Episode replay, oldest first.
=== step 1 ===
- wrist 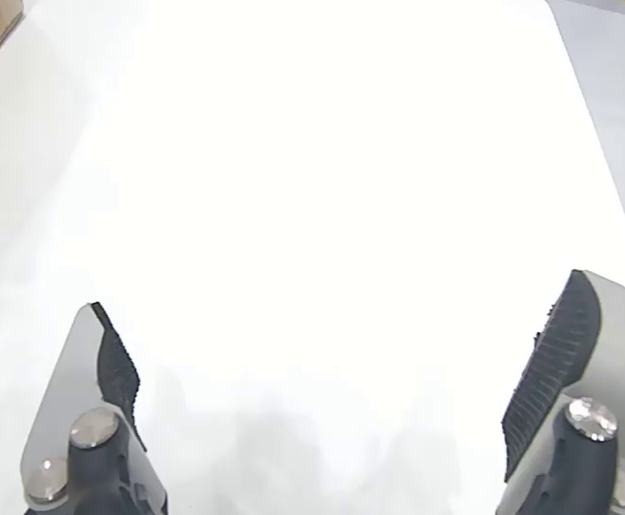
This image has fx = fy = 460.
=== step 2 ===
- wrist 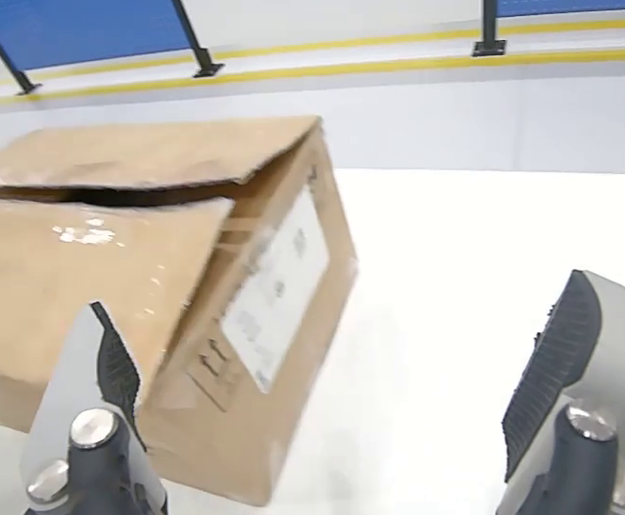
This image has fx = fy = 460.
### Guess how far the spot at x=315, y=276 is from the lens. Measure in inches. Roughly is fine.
14 in

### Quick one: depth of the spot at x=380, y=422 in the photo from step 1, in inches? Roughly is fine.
7 in

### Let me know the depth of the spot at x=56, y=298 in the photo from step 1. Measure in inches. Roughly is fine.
8 in

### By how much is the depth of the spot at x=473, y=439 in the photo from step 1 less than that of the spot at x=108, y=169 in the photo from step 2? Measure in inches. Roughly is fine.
6 in

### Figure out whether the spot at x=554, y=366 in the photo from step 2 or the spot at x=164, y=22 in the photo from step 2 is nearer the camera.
The spot at x=554, y=366 in the photo from step 2

